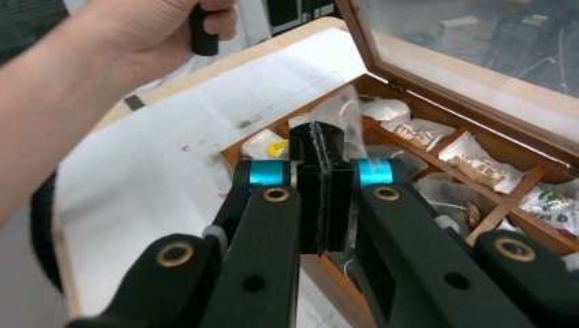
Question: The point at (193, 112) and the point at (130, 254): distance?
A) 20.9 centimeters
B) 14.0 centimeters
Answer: A

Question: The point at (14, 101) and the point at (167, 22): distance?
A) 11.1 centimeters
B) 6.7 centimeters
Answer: A

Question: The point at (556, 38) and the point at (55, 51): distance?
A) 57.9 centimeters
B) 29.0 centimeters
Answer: B

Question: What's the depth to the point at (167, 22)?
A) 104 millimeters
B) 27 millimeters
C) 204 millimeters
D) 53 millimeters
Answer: C

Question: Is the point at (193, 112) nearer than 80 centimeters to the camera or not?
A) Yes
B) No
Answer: A

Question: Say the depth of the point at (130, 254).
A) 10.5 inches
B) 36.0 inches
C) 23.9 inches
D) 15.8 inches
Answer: A

